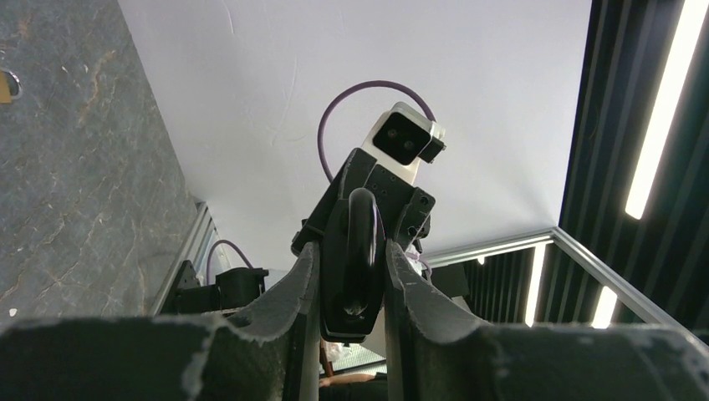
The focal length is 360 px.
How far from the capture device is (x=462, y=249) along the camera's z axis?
1036 millimetres

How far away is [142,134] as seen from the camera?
1.958 feet

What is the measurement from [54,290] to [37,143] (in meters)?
0.151

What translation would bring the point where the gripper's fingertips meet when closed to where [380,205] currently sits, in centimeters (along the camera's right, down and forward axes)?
(1.9, -1.5, 15.7)

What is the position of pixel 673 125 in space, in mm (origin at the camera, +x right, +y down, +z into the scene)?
(1590, -389, 1822)

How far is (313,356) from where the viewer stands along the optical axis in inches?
3.70

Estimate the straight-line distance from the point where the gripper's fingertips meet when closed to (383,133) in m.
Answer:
0.193

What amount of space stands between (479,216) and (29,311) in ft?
3.016

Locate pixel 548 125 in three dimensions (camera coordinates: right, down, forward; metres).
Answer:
(0.467, -0.190, 0.892)

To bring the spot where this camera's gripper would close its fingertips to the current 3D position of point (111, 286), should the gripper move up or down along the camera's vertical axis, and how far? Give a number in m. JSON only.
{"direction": "down", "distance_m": 0.087}

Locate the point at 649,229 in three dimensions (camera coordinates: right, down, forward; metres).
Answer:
(1.705, 0.160, 2.117)

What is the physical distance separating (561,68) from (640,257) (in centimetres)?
197.7

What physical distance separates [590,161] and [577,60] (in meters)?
1.907

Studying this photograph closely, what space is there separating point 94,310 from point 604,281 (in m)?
1.047

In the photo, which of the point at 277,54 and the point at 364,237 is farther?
the point at 277,54

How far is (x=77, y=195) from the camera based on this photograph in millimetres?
412

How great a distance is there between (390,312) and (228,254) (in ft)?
2.914

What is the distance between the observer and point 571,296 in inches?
120.66

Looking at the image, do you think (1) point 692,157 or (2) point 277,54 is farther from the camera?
(1) point 692,157

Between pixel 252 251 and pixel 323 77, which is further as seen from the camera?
pixel 252 251

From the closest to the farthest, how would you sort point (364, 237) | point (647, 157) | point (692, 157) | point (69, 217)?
point (364, 237)
point (69, 217)
point (692, 157)
point (647, 157)

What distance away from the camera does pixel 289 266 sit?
96.7 centimetres

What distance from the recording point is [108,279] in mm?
438

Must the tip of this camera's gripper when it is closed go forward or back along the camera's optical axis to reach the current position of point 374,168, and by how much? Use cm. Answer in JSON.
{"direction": "forward", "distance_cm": 15.2}

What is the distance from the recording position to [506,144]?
89.8 centimetres

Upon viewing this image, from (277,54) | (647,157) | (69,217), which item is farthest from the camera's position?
(647,157)

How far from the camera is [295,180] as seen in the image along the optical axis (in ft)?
2.788
